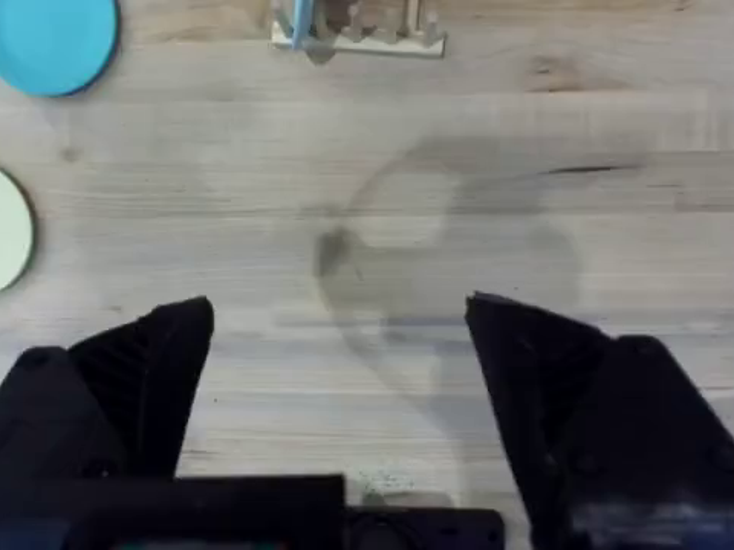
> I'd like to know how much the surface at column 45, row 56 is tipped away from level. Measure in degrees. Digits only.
2
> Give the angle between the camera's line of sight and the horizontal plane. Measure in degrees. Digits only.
82
